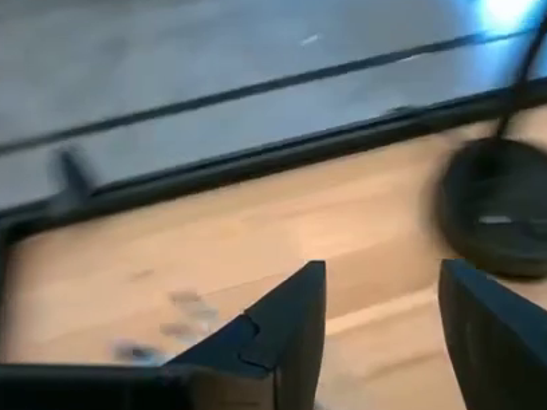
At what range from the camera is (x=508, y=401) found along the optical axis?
0.202 ft

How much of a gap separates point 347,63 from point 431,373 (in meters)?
1.803

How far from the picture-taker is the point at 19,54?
7.288 feet

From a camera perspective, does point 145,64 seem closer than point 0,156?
No

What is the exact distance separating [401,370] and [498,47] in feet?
6.617

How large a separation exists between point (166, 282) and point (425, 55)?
1.867m

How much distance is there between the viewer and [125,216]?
1.251 ft

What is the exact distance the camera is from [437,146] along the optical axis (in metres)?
0.388

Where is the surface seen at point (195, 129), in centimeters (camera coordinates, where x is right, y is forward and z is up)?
(-29.5, 172.4, 29.2)

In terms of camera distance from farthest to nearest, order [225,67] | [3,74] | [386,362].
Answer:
[3,74] → [225,67] → [386,362]

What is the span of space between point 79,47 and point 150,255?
7.130 ft

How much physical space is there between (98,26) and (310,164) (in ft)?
7.534

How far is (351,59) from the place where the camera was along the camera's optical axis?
191.1 cm

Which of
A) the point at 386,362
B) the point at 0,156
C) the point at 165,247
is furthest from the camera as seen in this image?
the point at 0,156

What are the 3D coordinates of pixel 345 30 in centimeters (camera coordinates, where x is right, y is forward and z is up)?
(34.9, 206.2, 84.5)

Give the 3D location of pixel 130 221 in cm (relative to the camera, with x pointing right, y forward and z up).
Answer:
(-11.6, 37.8, -1.4)

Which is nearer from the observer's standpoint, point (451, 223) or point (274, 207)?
point (451, 223)

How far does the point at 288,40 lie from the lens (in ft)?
6.721

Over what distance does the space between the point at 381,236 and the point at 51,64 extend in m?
2.209

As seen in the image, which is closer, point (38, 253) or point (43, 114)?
point (38, 253)

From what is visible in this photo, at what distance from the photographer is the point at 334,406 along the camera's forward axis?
268 millimetres

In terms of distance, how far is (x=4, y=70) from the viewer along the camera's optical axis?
2.143 meters

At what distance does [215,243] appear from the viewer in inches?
13.96
